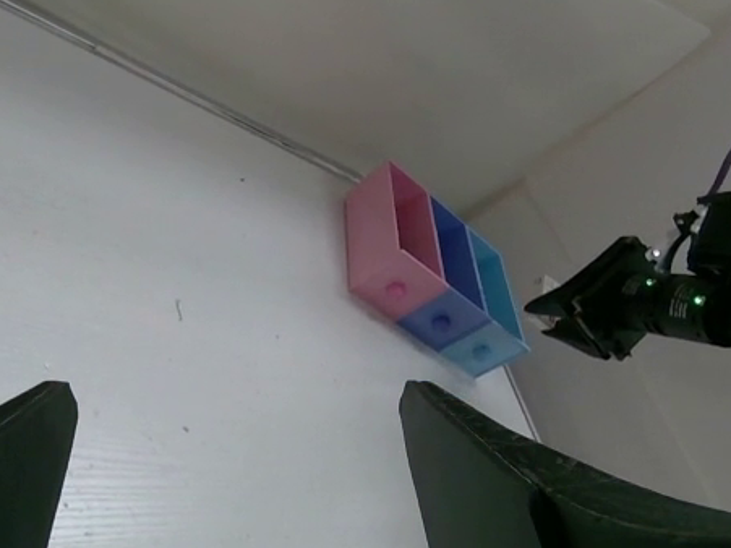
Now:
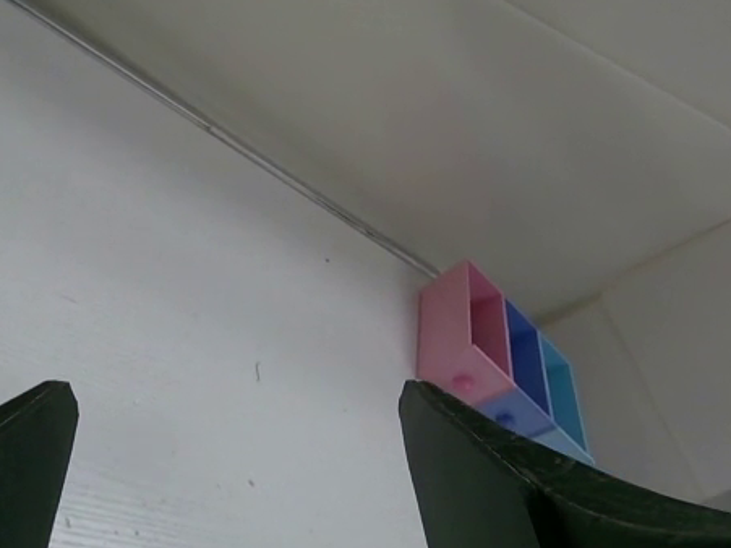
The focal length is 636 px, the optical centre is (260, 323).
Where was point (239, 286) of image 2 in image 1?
[147, 221]
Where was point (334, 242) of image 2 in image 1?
[248, 159]
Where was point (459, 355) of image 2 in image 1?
[389, 262]
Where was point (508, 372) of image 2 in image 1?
[439, 273]
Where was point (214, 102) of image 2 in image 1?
[96, 18]
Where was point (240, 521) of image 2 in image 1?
[178, 471]
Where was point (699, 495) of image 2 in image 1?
[628, 366]
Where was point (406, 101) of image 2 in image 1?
out of view
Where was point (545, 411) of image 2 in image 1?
[479, 306]
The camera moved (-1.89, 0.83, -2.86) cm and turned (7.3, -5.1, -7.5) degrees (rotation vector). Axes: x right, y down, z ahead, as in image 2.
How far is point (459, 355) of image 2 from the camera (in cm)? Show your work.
Match in image 1: (389, 262)
Lens distortion: small
With the camera's turn undone = (389, 262) rotated by (-7.3, 5.1, 7.5) degrees = (450, 364)
Disparity in x = 450 − 459 = -9 px, too small to triangulate
Estimated depth ≈ 65.4 cm
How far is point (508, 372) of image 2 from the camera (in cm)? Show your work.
Match in image 1: (439, 273)
Lens distortion: small
With the camera's turn undone = (439, 273) rotated by (-7.3, 5.1, 7.5) degrees = (502, 382)
Disparity in y = 382 − 372 = 10 px
Pixels from centre = 382 − 323 = 59 px
Depth = (focal length × move down − pixels from centre × move ahead) / disparity = (636 × 0.83 − 59 × (-2.86)) / 10 = (527.88 − (-168.74)) / 10 = 696.62 / 10 = 69.7 cm
